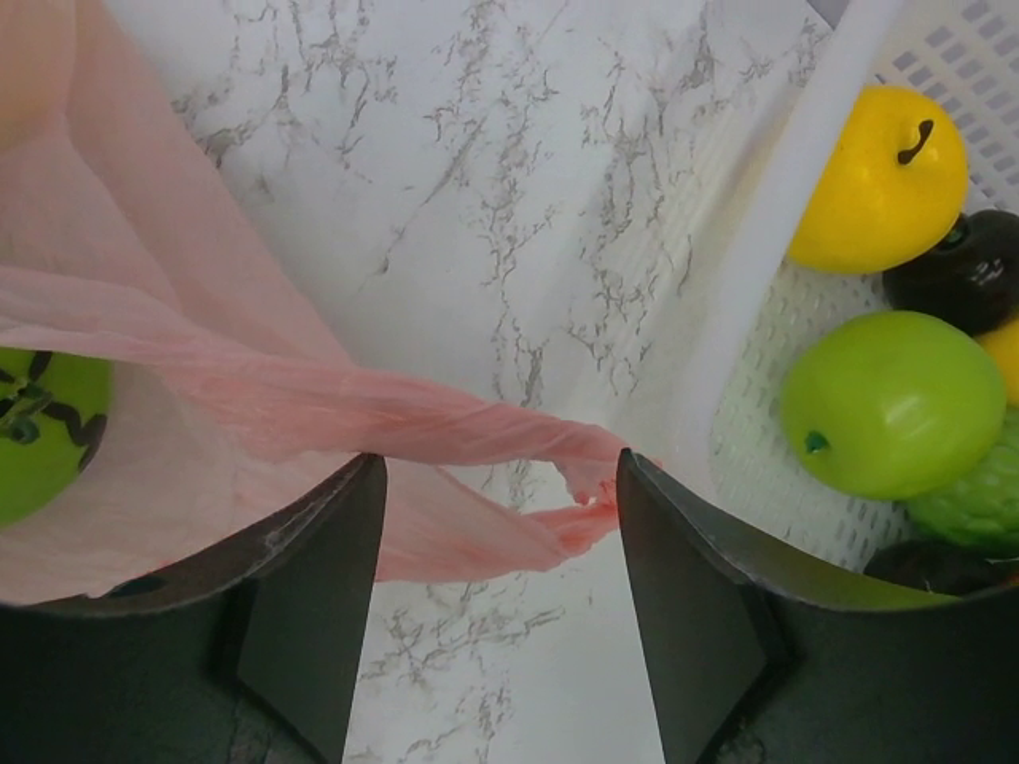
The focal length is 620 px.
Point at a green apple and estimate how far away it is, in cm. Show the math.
Location: (894, 405)
Opposite edges: (843, 327), (943, 484)
Apparent span = √((943 - 843)² + (484 - 327)²) = 186 px
Actual span ≈ 7.3 cm
Distance from the camera = focal length · actual span / apparent span = 620 · 7.3 / 186 = 24.3 cm
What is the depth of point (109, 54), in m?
0.201
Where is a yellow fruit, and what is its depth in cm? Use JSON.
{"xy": [889, 194], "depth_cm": 24.9}
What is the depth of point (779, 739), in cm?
6.7
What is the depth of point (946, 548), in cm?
28.3
